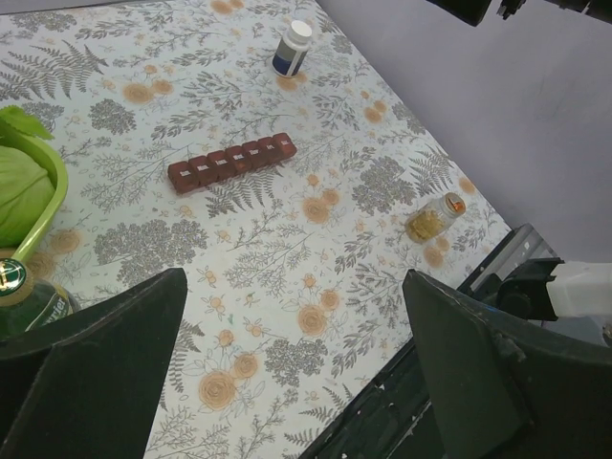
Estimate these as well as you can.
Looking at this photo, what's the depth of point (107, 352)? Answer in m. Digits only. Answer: 0.090
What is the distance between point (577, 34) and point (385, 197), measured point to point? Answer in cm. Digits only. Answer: 38.9
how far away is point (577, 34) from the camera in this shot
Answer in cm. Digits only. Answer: 58.8
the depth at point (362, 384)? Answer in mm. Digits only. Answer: 480
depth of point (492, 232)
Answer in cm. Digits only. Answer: 72.0
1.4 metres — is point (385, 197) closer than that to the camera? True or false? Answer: True
